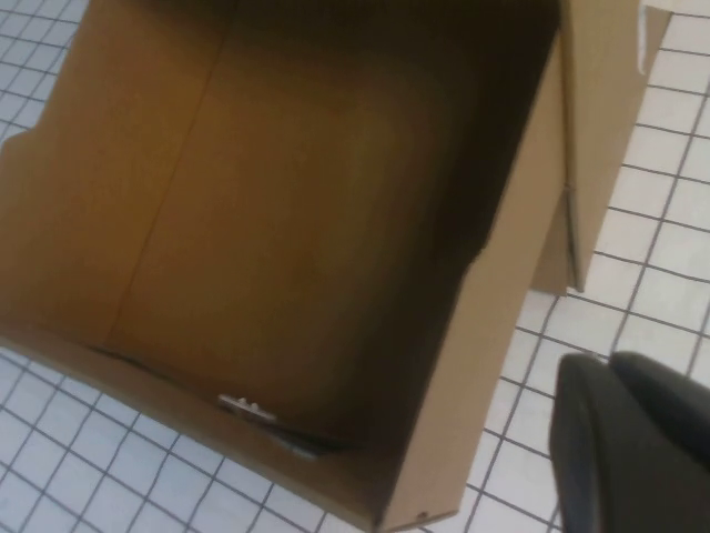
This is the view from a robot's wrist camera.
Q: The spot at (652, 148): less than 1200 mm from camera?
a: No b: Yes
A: b: Yes
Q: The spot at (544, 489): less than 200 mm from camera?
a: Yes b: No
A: b: No
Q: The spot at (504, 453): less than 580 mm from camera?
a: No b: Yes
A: b: Yes
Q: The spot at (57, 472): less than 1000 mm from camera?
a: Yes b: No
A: a: Yes
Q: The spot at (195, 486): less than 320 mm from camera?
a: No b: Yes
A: a: No
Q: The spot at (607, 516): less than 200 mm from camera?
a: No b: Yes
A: b: Yes
